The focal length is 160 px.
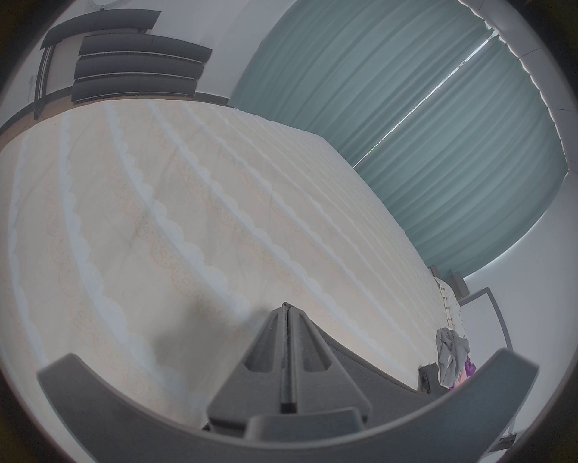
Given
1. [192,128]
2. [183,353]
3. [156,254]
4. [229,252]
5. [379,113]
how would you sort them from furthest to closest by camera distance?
[379,113] > [192,128] > [229,252] > [156,254] > [183,353]

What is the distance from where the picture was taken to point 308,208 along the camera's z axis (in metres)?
0.281

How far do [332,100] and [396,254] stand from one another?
144.2 cm

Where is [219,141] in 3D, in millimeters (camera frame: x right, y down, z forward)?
(-121, -155, 235)

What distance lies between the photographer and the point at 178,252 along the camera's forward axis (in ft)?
0.373

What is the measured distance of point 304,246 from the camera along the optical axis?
0.216m

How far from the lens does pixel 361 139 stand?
118.0 centimetres

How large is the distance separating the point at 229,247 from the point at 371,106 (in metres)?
1.594

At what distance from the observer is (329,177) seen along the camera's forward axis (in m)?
0.495

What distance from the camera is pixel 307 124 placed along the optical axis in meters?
1.352

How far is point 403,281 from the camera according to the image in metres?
0.407

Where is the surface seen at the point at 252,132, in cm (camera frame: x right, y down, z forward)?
(-8.9, -24.2, 33.9)

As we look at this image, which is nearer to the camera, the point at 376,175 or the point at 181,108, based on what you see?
the point at 181,108

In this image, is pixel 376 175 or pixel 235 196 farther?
pixel 376 175

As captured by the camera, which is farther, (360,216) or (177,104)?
(360,216)

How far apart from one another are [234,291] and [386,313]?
28.7 cm

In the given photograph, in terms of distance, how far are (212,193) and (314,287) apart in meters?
0.165

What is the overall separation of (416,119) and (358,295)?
1533mm

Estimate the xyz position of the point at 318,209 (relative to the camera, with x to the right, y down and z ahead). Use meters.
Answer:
(0.059, -0.042, 0.303)

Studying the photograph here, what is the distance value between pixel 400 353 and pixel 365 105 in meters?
1.624

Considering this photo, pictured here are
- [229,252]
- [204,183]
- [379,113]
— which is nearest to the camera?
[229,252]

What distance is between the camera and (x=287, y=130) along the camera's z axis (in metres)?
0.547

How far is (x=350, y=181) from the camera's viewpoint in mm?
683
